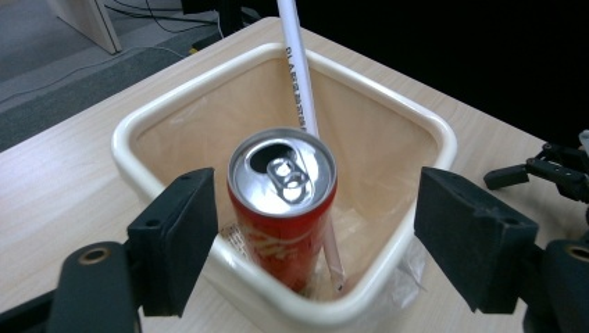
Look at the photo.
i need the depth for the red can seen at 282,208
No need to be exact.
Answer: 14 cm
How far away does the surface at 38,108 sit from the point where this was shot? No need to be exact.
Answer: 123 cm
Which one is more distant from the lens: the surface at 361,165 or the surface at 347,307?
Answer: the surface at 361,165
